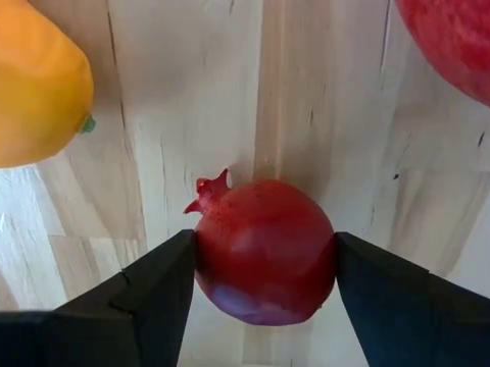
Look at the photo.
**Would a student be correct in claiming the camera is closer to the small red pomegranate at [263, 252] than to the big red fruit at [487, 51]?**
no

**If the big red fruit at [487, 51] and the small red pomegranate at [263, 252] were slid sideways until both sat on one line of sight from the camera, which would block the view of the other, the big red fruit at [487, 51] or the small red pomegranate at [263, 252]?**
the big red fruit

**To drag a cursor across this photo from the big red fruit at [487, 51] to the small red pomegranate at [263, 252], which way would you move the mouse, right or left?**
left

